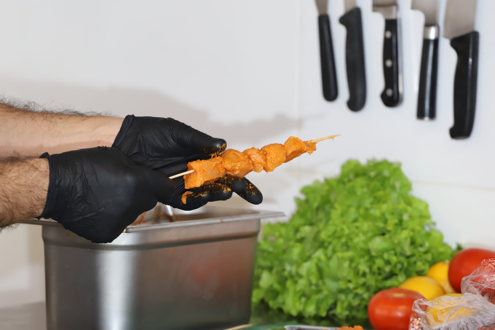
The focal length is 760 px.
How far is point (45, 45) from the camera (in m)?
1.367
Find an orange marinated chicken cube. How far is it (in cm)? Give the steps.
Pixel: (204, 172)
Edge pixels: (184, 181), (222, 163)
Size in the image = sqrt((222 - 184)^2 + (181 - 163)^2) = 42 px
True size ≈ 5.3 cm
Distance from the camera = focal length * true size / size in the image = 760 * 5.3 / 42 = 95.9 cm
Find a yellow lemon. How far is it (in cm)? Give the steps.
Pixel: (447, 311)
Edge pixels: (426, 313), (475, 308)
Size in the image = sqrt((475 - 426)^2 + (313 - 308)^2) = 49 px
True size ≈ 5.5 cm
Distance from the camera = focal length * true size / size in the image = 760 * 5.5 / 49 = 85.3 cm
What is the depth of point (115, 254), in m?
0.956
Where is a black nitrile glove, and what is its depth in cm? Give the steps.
Pixel: (176, 156)
Edge pixels: (122, 123), (260, 202)
Size in the image = sqrt((260 - 122)^2 + (202 - 123)^2) = 159 px
True size ≈ 20.4 cm
Distance from the camera = focal length * true size / size in the image = 760 * 20.4 / 159 = 97.5 cm
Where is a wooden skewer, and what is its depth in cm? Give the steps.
Pixel: (311, 141)
Edge pixels: (168, 177), (339, 134)
Size in the image = sqrt((339 - 168)^2 + (177 - 134)^2) = 176 px
True size ≈ 22.6 cm
Distance from the camera = focal length * true size / size in the image = 760 * 22.6 / 176 = 97.6 cm
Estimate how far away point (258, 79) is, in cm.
149.3
